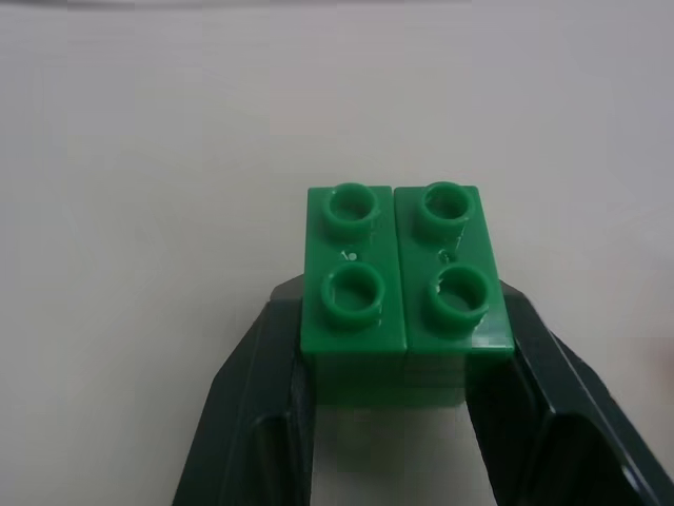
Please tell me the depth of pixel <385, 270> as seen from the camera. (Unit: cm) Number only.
7.3
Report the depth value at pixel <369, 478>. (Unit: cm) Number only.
8.0
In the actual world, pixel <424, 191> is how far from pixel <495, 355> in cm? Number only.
3.1
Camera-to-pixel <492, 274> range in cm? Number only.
7.3
